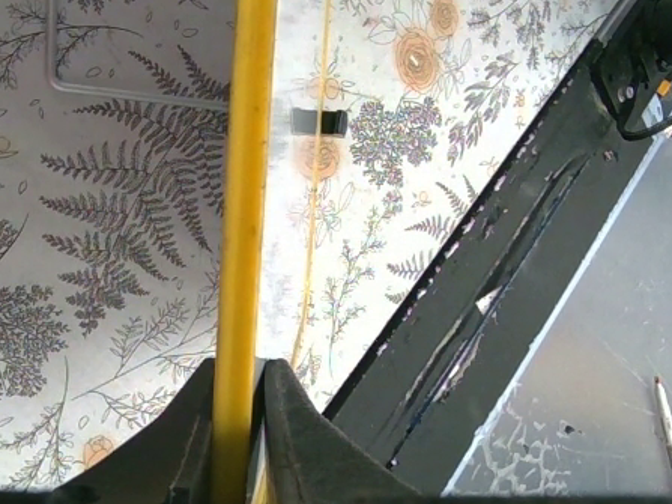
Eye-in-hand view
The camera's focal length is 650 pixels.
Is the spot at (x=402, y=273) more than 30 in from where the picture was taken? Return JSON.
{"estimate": false}

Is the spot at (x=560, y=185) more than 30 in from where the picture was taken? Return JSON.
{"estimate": false}

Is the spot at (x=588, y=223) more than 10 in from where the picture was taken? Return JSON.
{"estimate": true}

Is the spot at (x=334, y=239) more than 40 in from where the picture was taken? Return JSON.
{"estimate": false}

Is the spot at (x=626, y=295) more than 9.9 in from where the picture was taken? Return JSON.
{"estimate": true}

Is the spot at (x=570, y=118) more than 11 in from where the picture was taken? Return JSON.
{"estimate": true}

